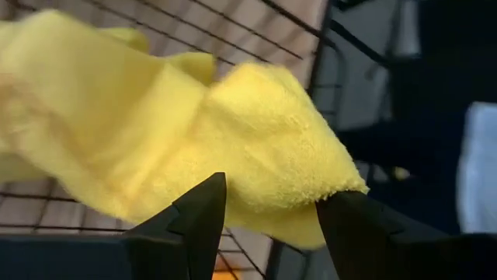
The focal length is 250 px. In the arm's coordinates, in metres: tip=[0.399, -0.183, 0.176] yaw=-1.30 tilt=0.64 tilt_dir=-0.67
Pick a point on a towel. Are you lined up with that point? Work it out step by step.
Towel: pixel (267, 162)
Going straight down, the gripper lands at: (273, 186)
Gap right in the image ≈ -0.005 m
Gap up in the image ≈ 0.011 m
Image right, in the arm's axes = (cos(yaw), sin(yaw)) = (cos(-1.30), sin(-1.30)) = (0.267, -0.964)
Image up, in the arm's axes = (-sin(yaw), cos(yaw)) = (0.964, 0.267)
Move = gap right × image right + gap up × image up = -0.005 × (0.267, -0.964) + 0.011 × (0.964, 0.267) = (0.009, 0.008) m
Goal = tip + move = (0.399, -0.183) + (0.009, 0.008) = (0.408, -0.175) m
Length of the move = √(0.009² + 0.008²) = 0.012 m
Lined up (within 0.02 m)? 0.012 < 0.02, so yes
